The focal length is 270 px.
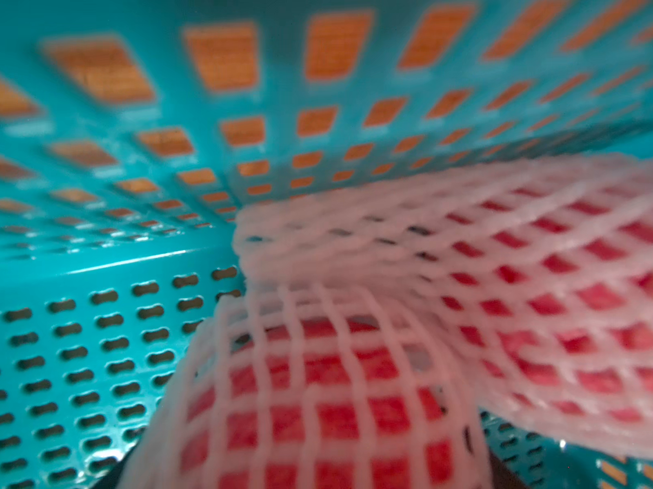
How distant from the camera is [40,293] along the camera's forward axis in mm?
95

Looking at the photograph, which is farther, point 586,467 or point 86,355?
point 586,467

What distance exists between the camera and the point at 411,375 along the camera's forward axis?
0.067 meters

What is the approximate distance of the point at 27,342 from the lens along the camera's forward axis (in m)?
0.097

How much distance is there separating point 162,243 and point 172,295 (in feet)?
0.064

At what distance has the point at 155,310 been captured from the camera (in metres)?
0.106

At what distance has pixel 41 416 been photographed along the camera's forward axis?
0.330 feet

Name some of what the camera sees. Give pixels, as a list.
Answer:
- netted apple [329,402]

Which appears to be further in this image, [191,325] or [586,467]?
[586,467]

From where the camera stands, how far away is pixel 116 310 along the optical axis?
102mm

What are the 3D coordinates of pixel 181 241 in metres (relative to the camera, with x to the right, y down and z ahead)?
(-0.057, -0.001, 0.104)

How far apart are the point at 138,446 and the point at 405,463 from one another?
5.9 cm

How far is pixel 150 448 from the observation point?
0.059 meters

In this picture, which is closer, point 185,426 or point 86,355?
point 185,426

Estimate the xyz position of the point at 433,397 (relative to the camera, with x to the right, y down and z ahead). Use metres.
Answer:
(0.024, 0.032, 0.065)

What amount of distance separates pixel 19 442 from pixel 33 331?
1.68 inches

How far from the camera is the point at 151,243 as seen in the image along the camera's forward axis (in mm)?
102

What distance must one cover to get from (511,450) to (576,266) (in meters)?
0.129
